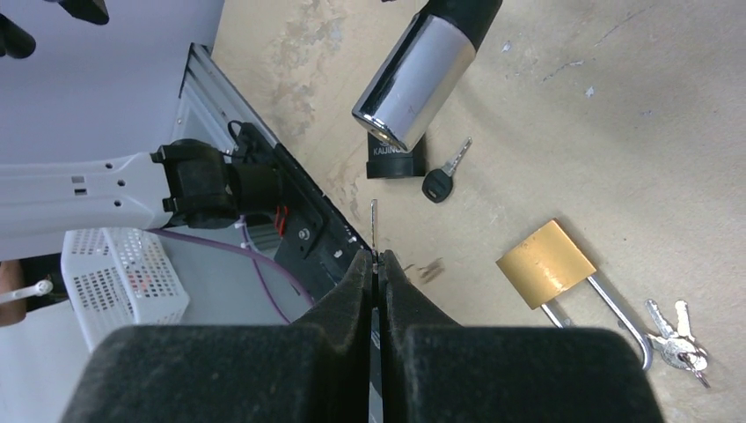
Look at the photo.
Taking its longest dimension, the silver cylinder located at [434, 53] measures about 1.6 in.
The z-distance from the camera to the silver cylinder located at [434, 53] is 4.7 in.
The silver cylinder located at [434, 53] measures 0.9 in across.
The camera's distance to the small key located at [439, 178] comes out to 13.1 in.
